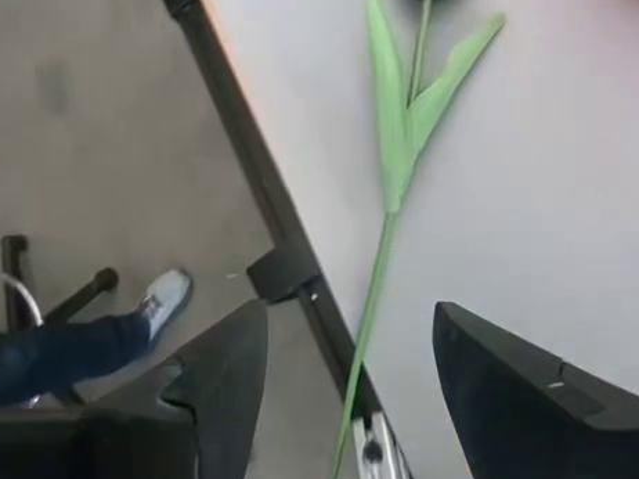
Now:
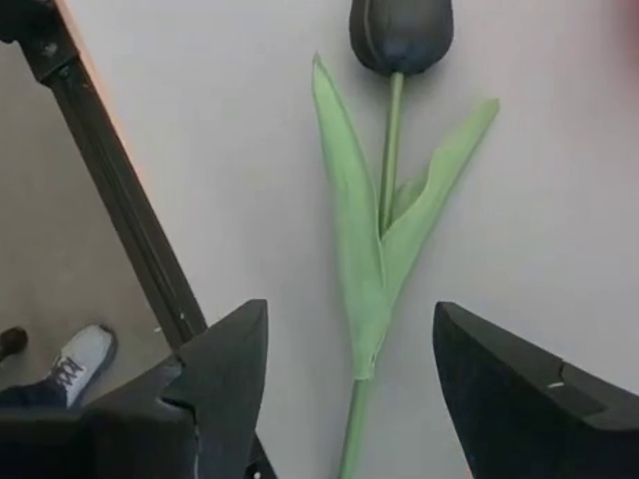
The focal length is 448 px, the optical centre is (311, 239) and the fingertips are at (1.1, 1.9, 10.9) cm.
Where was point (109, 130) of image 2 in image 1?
[221, 55]
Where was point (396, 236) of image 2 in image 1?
[420, 107]
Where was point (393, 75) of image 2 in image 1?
out of view
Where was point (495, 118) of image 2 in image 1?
[502, 28]
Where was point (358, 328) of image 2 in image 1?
[389, 172]
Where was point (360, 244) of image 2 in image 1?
[392, 113]
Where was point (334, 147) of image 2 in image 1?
[377, 42]
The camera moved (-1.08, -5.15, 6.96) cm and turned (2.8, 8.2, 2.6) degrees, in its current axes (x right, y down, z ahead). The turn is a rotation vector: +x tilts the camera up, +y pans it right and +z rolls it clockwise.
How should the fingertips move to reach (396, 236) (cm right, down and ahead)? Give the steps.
Same point in image 1: (420, 107)
Lens distortion: small
With the camera's turn undone = (420, 107) rotated by (-2.8, -8.2, -2.6) degrees = (348, 130)
Disparity in y = 130 - 236 = -106 px
Pixels from centre = 130 - 239 = -109 px
Depth = (focal length × move down - pixels from centre × move ahead) / disparity = (448 × (-5.15) - (-109) × 6.96) / (-106) = (-2307.2 - (-758.64)) / (-106) = -1548.56 / (-106) = 14.6 cm
Right of the camera = (x - centre x) × depth / focal length = (396 - 311) × 14.6 / 448 = 2.8 cm
Down from the camera = (y - centre y) × depth / focal length = (236 - 239) × 14.6 / 448 = -0.1 cm
Offset = (right, down, depth) - fingertips = (2.8, -0.1, 14.6) - (1.1, 1.9, 10.9) = (1.7, -2.0, 3.7) cm
Between the fingers? no
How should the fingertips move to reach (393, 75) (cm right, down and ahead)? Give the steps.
Same point in image 1: out of view, so can't triangulate
Estimated depth ≈ 14.9 cm
Right of the camera = (x - centre x) × depth / focal length = (393 - 311) × 14.9 / 448 = 2.7 cm
Down from the camera = (y - centre y) × depth / focal length = (75 - 239) × 14.9 / 448 = -5.5 cm
Offset = (right, down, depth) - fingertips = (2.7, -5.5, 14.9) - (1.1, 1.9, 10.9) = (1.6, -7.4, 4.0) cm
Between the fingers? no
